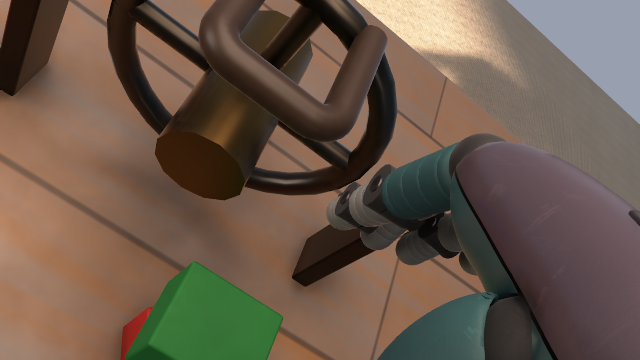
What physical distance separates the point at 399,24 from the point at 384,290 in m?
1.785

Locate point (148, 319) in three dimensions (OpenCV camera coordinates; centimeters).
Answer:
(-9.2, 7.5, 30.2)

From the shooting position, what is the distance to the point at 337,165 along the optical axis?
34.1cm

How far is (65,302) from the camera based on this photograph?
33.7cm

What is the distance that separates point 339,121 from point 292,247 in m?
0.233

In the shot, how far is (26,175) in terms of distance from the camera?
356 millimetres

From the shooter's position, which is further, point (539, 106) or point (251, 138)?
point (539, 106)

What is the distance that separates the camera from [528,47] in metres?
2.642

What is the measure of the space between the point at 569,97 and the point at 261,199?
8.400 feet

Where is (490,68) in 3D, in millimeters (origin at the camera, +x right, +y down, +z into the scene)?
(713, -467, 2357)

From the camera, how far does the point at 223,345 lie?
11.23 inches

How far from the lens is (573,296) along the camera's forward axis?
86mm

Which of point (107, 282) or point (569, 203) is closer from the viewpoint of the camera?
point (569, 203)

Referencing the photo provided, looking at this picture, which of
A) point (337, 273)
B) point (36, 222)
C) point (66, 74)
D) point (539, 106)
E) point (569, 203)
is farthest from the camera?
point (539, 106)

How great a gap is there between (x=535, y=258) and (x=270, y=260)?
1.132 feet

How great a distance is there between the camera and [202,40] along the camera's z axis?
0.215 metres

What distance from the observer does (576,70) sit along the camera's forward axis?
283.6 cm

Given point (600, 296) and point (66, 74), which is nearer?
point (600, 296)

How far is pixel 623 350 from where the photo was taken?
0.248 feet

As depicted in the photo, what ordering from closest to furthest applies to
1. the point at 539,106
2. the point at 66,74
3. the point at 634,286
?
the point at 634,286
the point at 66,74
the point at 539,106

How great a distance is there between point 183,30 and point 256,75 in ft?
0.379

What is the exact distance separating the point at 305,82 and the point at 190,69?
0.382 ft

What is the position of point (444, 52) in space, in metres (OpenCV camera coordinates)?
(0.488, -0.500, 2.207)
